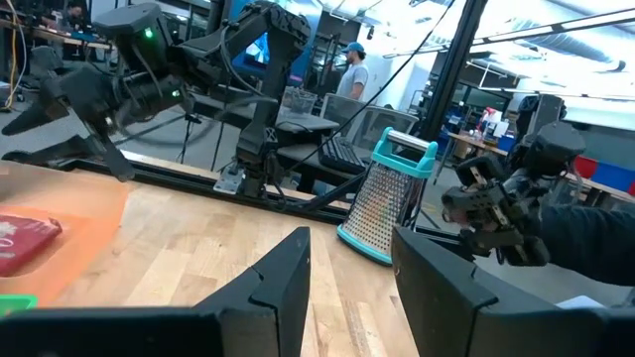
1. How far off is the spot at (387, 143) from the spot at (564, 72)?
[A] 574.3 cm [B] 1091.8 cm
A
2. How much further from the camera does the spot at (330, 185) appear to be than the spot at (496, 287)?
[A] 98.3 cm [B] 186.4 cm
A
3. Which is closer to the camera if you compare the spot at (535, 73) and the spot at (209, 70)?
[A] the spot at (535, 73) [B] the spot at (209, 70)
B
